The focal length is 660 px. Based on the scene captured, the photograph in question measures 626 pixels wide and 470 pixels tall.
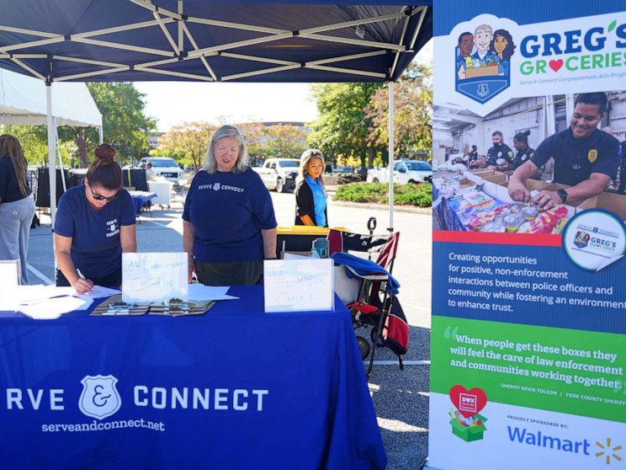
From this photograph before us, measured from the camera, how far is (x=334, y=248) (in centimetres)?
470

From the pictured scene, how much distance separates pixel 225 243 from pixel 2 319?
4.34 ft

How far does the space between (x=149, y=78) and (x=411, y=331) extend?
10.3ft

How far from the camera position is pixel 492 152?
2724mm

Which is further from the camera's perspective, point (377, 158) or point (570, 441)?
point (377, 158)

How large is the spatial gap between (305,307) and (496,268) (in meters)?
0.79

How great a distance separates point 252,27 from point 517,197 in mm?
2522

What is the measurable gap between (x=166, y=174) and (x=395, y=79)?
2028 centimetres

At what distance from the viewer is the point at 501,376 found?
2756 mm

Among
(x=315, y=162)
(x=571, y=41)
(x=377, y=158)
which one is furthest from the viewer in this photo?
(x=377, y=158)

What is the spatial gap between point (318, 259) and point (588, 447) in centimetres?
127

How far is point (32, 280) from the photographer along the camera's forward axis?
7.11 metres

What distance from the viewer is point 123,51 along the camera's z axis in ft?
17.1

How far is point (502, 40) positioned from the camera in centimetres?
263

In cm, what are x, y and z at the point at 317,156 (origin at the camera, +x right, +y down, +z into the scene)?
(4, -64, 542)

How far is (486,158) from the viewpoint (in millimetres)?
2736

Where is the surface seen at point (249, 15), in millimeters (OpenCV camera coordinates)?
(-424, -1462, 4397)

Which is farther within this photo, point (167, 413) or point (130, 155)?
point (130, 155)

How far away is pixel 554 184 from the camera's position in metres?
2.61

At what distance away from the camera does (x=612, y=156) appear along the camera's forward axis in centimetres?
249

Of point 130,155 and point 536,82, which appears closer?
point 536,82

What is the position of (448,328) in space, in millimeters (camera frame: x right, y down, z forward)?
(574, 394, 2840)

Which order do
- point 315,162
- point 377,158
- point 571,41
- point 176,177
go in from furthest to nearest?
point 377,158, point 176,177, point 315,162, point 571,41
